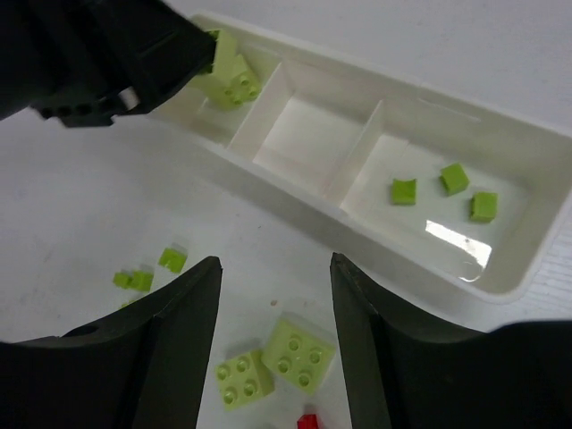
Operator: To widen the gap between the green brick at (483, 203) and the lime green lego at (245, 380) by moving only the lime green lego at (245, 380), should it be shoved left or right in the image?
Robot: Left.
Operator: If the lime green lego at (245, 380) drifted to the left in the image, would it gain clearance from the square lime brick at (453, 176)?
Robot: Yes.
